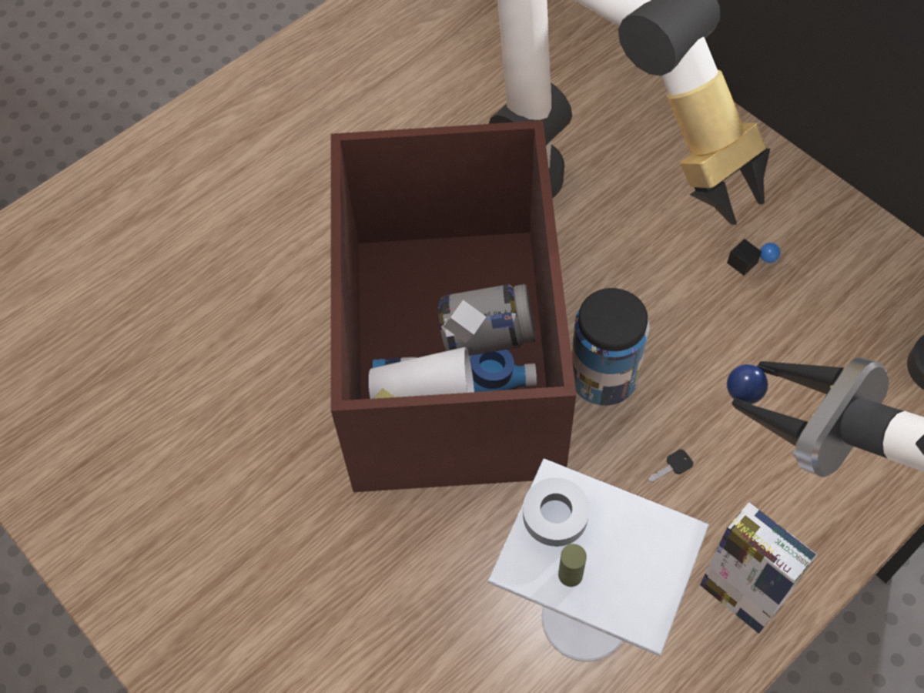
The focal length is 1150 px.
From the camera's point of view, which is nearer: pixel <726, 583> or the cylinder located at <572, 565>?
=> the cylinder located at <572, 565>
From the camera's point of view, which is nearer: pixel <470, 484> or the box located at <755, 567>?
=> the box located at <755, 567>
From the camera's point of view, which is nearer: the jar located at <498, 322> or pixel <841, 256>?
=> the jar located at <498, 322>
